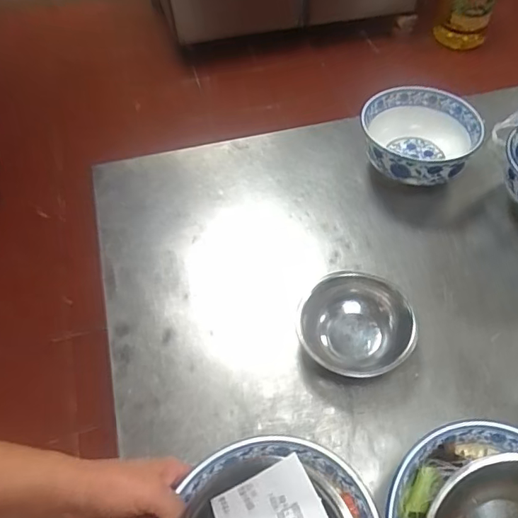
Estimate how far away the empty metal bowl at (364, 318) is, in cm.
55.6
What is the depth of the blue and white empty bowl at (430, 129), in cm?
73.1
